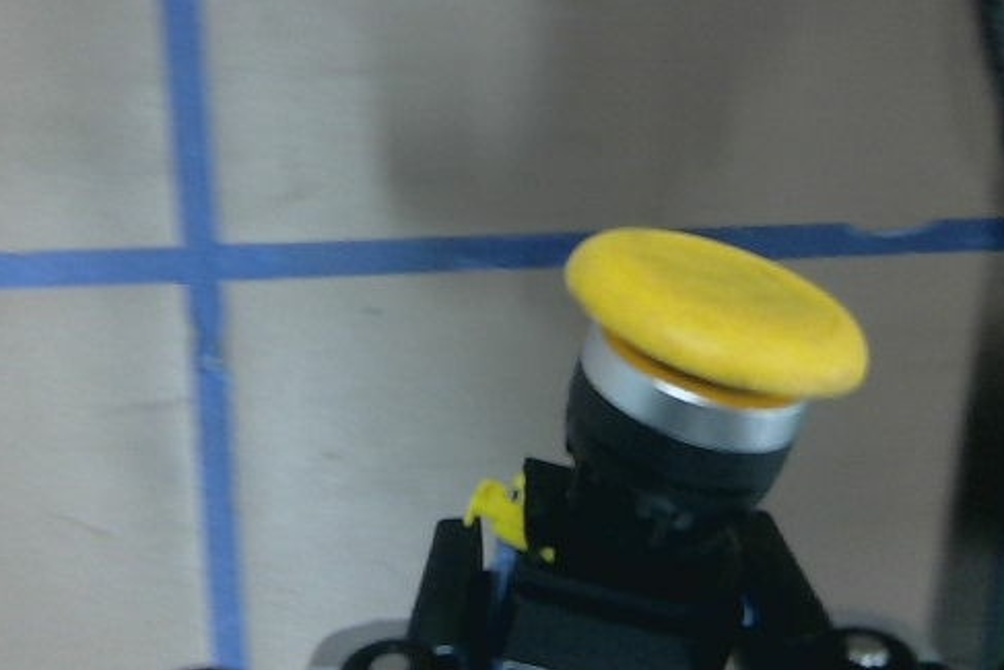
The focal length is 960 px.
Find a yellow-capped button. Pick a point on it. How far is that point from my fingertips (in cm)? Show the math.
Where the fingertips would meet: at (599, 571), depth ≈ 16.0 cm
Yellow-capped button: at (722, 316), depth ≈ 13.2 cm
Ahead = object depth - fingertip depth = 13.2 - 16.0 = -2.8 cm
Right of the fingertips ≈ 1.5 cm
Down from the fingertips ≈ -4.5 cm
Distance = sqrt(ahead^2 + right^2 + down^2) = sqrt((-2.8)^2 + 1.5^2 + (-4.5)^2) = 5.5 cm
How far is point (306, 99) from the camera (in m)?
0.244
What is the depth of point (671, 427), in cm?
12.9
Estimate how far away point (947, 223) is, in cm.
26.9
